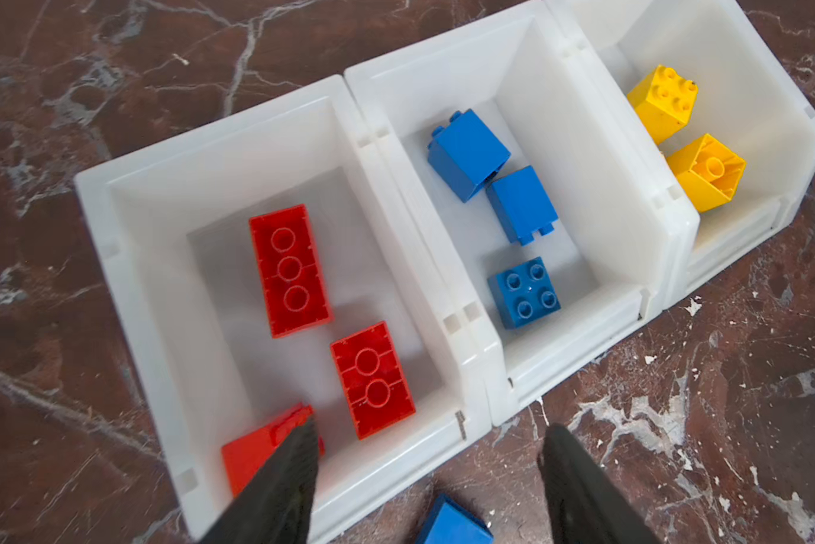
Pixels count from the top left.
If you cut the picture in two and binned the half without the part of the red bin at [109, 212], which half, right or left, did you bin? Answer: right
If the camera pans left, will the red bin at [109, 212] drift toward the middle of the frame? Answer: yes
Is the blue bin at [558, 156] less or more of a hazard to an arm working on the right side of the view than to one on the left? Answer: more
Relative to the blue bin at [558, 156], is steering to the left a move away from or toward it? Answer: away from
